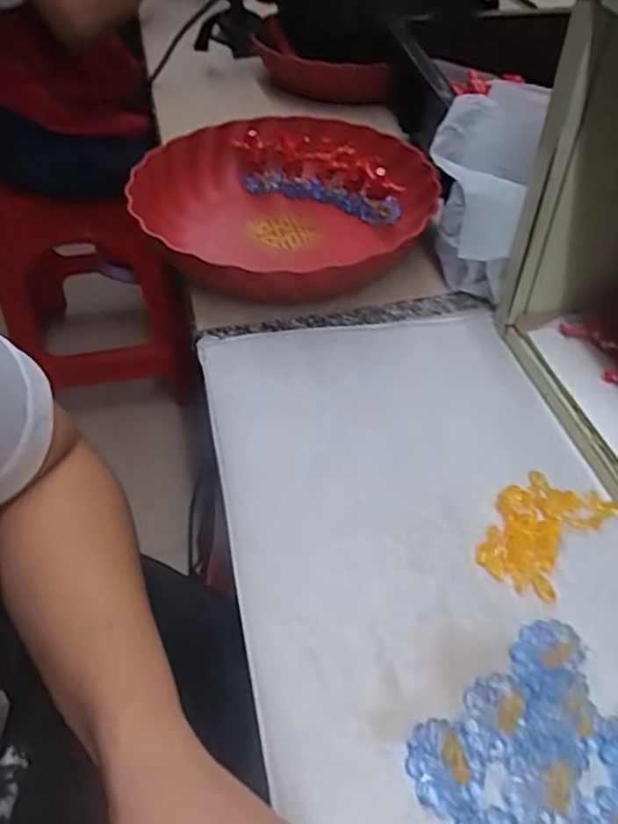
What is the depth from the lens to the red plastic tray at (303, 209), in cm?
53.9
